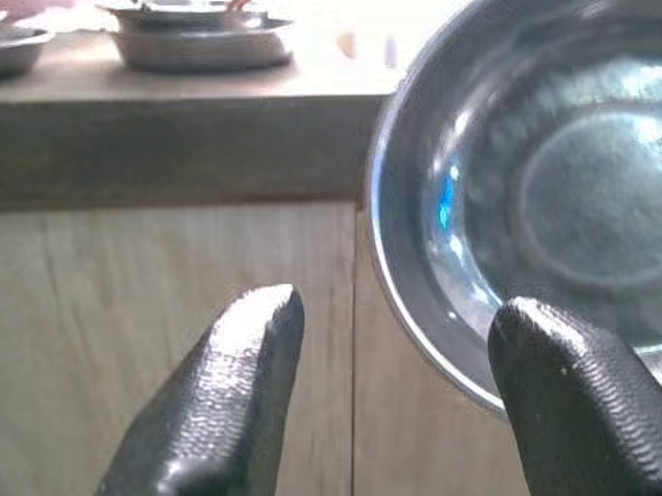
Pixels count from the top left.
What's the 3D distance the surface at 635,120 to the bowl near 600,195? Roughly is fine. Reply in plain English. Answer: It comes to 3 cm.
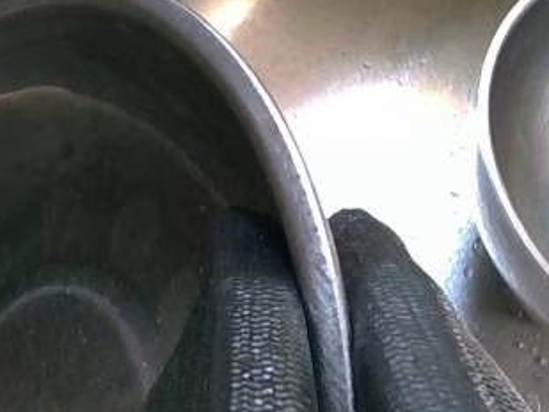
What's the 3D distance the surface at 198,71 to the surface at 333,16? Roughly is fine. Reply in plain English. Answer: It comes to 21 cm.
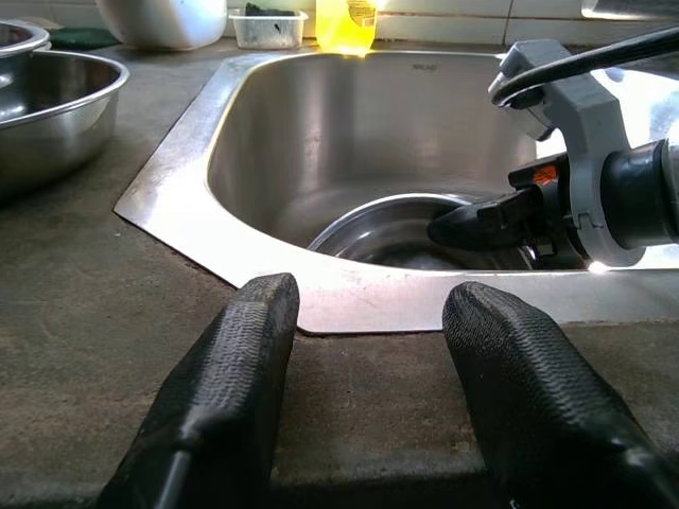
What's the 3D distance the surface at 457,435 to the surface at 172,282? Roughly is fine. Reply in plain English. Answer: It comes to 9 cm.
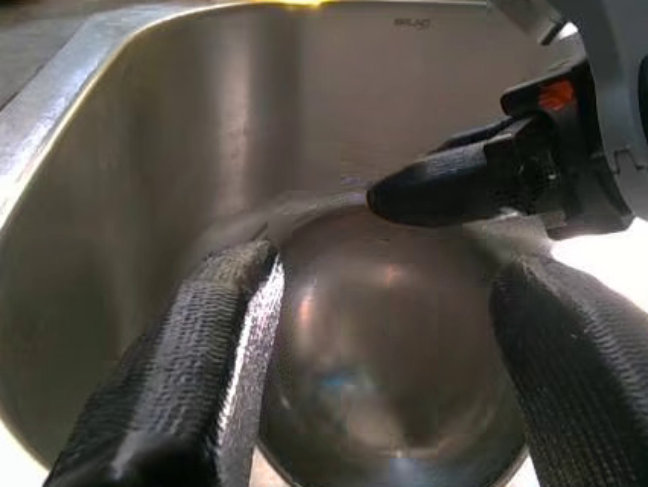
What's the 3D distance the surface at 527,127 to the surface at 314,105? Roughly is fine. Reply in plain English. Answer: It comes to 34 cm.
